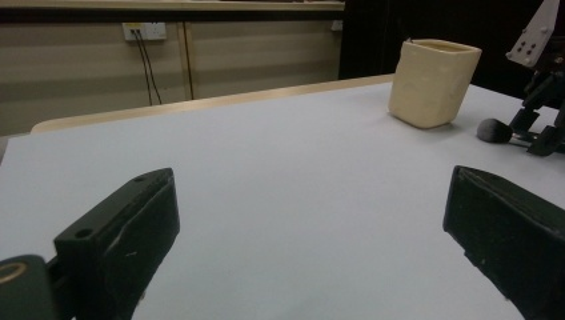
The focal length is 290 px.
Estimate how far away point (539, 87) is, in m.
0.372
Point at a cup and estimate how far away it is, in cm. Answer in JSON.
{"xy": [439, 63], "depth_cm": 36.2}
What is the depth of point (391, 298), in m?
0.189
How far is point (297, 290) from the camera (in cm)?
19.1
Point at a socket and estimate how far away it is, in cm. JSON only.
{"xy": [152, 30], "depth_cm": 126.0}
